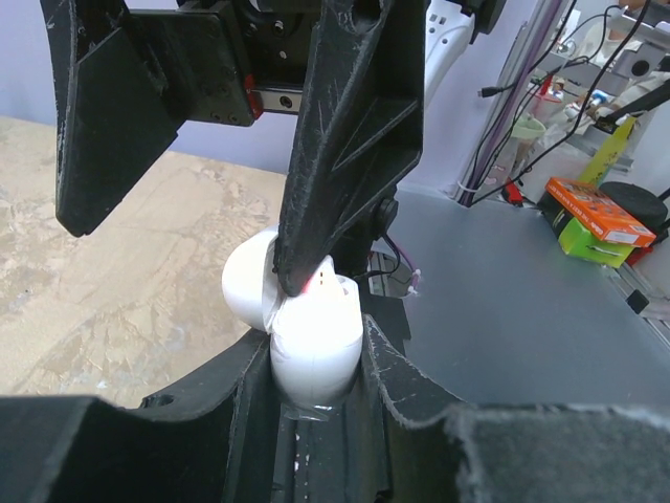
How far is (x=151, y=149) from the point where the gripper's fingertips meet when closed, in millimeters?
109

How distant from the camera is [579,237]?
0.69 metres

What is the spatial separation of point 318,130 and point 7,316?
1.286ft

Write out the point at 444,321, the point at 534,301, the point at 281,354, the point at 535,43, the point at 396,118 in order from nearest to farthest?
the point at 281,354 < the point at 396,118 < the point at 444,321 < the point at 534,301 < the point at 535,43

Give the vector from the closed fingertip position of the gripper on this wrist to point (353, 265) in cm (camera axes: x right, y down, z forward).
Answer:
(2.2, -1.2, 34.4)

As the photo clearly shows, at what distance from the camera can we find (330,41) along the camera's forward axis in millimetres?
111

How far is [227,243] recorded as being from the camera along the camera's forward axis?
1.715 ft

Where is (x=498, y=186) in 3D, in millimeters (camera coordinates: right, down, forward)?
(310, -136, 802)

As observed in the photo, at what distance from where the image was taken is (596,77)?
669mm

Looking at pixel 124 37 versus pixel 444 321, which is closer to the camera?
pixel 124 37

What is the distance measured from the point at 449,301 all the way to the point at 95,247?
1.401 feet

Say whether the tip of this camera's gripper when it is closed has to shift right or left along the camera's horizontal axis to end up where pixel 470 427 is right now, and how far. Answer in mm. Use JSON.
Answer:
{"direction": "right", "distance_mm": 18}

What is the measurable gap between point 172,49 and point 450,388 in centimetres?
37.5

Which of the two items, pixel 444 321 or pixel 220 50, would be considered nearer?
pixel 220 50

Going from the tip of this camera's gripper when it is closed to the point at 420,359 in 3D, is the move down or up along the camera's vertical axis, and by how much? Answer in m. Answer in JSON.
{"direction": "down", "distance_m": 0.087}

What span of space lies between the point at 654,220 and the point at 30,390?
200.1 centimetres

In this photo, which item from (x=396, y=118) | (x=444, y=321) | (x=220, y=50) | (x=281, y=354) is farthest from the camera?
(x=444, y=321)

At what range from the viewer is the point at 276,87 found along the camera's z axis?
179mm

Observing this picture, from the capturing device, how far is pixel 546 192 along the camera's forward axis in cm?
81.4

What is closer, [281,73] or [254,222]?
[281,73]

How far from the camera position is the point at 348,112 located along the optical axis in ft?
0.39

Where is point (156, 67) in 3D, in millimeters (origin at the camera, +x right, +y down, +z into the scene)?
(-80, -81, 175)

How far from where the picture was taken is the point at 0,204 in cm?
47.1

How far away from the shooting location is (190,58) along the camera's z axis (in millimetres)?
168

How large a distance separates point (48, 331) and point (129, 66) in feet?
0.99

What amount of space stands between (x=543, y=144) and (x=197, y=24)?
2.623ft

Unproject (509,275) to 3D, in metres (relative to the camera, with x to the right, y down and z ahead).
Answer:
(0.253, 0.030, 0.613)
